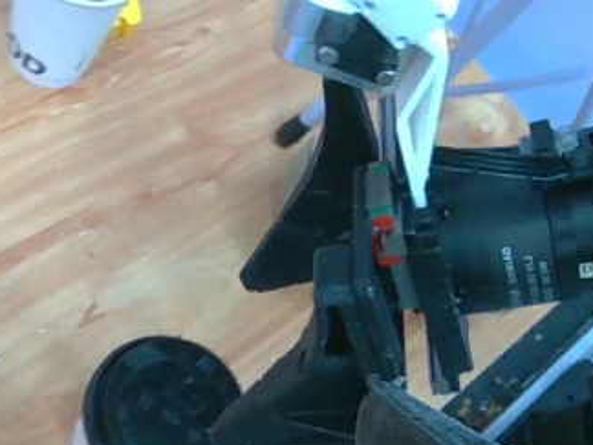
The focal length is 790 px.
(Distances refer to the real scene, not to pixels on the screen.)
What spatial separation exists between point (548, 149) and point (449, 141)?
0.501 meters

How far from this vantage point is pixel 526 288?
28.1cm

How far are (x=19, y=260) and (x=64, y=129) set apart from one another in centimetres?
12.0

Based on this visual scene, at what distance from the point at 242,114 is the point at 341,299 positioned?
1.515 feet

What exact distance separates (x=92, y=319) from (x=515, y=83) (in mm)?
406

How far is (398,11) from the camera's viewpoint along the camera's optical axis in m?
0.233

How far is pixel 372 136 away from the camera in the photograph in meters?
0.333

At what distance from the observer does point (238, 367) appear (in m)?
0.565

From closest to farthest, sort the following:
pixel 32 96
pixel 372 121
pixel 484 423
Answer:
1. pixel 372 121
2. pixel 32 96
3. pixel 484 423

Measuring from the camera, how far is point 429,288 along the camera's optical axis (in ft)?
0.892

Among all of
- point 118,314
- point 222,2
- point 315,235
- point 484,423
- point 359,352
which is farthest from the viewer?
point 222,2

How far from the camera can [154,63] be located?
66.1 cm

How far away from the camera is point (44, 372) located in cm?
49.2

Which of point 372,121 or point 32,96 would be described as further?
point 32,96

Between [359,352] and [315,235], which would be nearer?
[359,352]

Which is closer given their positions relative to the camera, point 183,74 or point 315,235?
point 315,235

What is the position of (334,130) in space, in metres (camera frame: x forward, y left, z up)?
(0.331, -0.013, 0.036)

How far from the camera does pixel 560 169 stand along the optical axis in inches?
10.98

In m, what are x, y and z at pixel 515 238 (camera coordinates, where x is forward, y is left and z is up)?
(0.274, -0.068, -0.006)

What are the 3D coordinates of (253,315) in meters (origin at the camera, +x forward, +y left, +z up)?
(0.591, 0.033, -0.070)

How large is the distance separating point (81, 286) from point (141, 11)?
26.7 centimetres

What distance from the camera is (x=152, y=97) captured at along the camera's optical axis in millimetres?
643

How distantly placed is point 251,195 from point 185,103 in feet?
0.309
